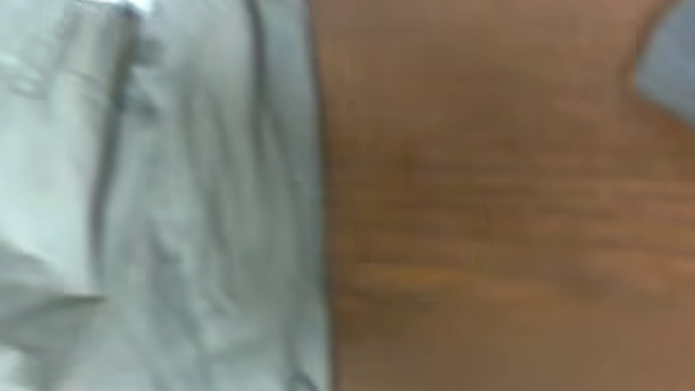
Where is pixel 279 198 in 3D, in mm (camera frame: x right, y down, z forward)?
(-30, 1, 368)

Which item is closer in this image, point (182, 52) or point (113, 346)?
point (113, 346)

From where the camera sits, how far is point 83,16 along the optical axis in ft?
1.27

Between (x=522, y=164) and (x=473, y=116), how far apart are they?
1.35 inches

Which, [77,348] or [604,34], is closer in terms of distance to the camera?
[77,348]

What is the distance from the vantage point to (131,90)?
1.291 ft

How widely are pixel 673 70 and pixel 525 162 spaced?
0.285ft

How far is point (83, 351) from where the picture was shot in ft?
1.06

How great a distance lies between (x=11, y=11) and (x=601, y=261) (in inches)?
11.86

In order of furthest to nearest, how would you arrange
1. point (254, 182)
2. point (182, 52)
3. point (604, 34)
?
point (604, 34) > point (182, 52) > point (254, 182)

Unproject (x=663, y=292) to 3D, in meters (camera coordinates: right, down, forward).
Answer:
(0.139, 0.043, 0.369)

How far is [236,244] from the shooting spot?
355 mm

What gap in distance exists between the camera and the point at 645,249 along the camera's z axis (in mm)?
377

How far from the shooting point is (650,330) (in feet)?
1.19

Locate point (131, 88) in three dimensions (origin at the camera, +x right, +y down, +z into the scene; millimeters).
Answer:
(-103, -51, 394)

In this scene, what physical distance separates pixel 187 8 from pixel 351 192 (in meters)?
0.12

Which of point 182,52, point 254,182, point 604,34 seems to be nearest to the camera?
point 254,182

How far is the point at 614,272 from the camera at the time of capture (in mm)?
375

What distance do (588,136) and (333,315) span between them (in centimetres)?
14.8

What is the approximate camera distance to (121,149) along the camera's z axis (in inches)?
14.89

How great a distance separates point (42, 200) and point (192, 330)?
0.10 m

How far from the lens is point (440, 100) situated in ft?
1.36

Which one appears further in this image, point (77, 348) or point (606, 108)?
point (606, 108)
